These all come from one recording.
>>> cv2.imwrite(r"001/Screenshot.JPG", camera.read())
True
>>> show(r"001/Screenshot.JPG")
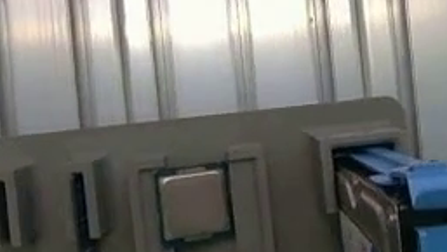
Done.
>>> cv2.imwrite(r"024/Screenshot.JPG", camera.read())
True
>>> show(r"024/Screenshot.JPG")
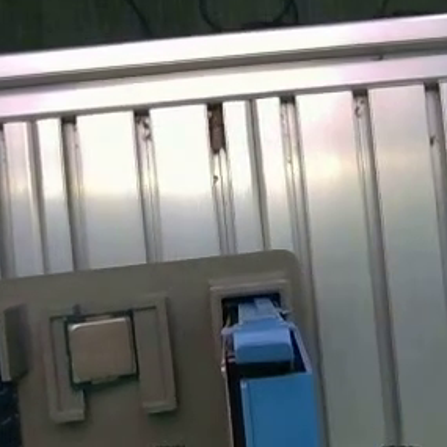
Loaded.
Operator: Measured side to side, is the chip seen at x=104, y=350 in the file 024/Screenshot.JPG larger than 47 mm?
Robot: no
